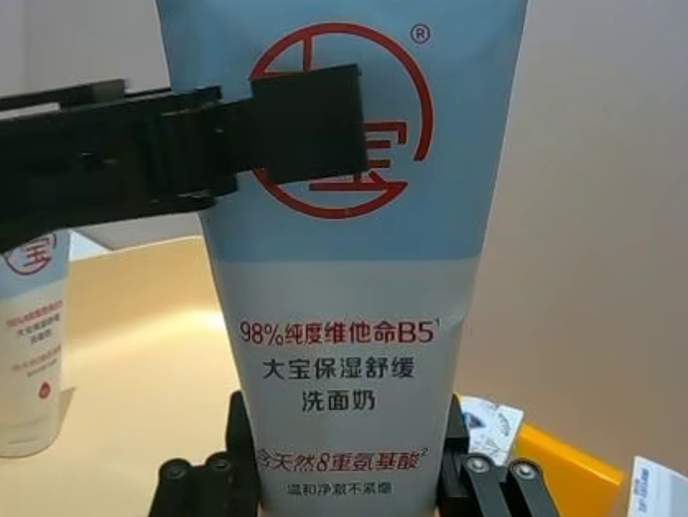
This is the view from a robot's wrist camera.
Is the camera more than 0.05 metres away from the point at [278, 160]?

Yes

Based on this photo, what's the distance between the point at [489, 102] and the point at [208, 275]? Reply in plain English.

The distance is about 0.52 metres.

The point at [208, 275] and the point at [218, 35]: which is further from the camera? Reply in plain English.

Farther: the point at [208, 275]

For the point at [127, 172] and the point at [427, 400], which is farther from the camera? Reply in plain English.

the point at [427, 400]

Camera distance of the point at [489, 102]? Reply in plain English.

Somewhere near 0.10 metres.

